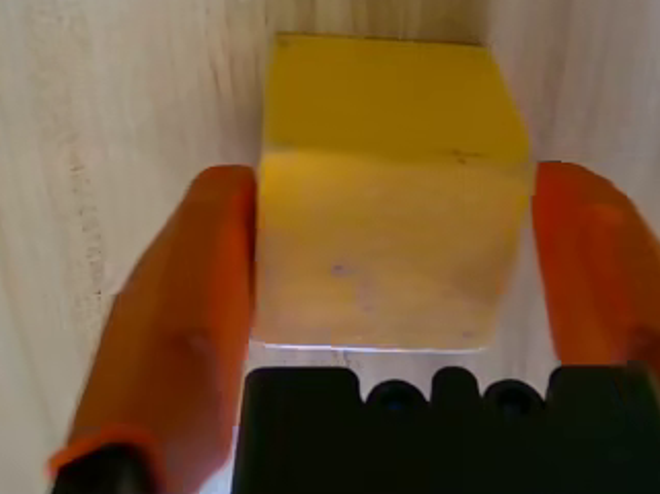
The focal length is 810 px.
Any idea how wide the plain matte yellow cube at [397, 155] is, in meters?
0.039
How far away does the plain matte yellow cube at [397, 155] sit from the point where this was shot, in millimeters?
116
